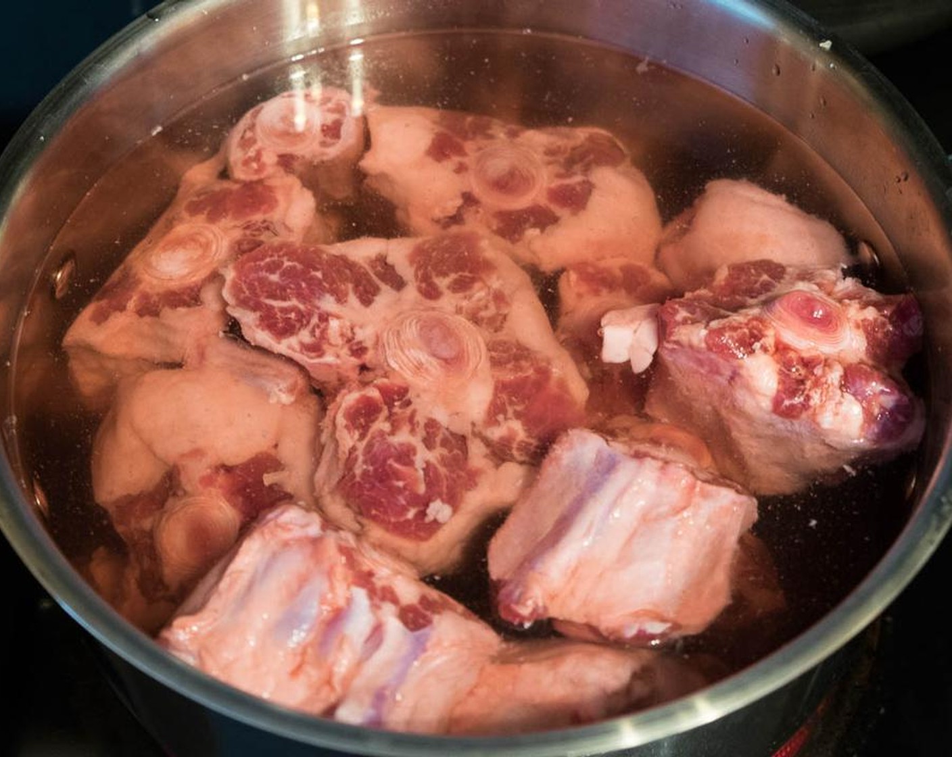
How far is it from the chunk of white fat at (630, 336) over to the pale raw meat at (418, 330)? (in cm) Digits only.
5.3
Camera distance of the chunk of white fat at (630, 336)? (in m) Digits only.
0.394
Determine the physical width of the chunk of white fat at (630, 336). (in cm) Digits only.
1.5
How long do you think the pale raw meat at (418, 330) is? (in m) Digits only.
0.094
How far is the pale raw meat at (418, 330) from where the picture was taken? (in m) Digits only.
0.395
